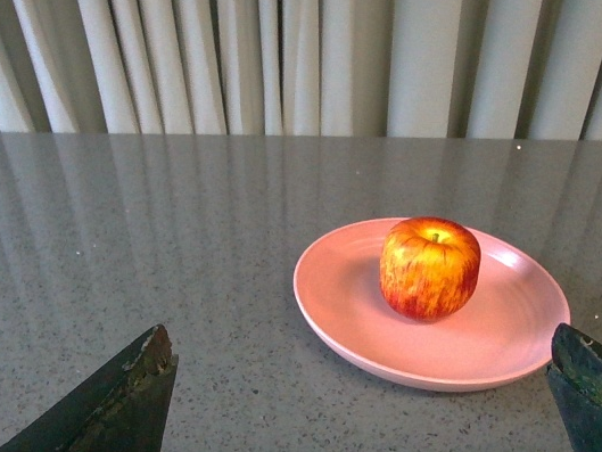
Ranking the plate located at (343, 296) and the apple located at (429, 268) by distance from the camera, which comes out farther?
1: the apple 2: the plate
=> 2
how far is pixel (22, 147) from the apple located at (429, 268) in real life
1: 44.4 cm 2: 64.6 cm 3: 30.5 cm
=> 2
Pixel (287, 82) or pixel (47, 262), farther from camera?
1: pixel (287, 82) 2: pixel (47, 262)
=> 1
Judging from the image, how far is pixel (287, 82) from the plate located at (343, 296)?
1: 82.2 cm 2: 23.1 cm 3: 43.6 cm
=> 3
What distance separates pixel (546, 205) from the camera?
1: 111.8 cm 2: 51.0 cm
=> 2
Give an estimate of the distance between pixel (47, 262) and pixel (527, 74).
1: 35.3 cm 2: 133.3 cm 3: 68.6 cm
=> 3
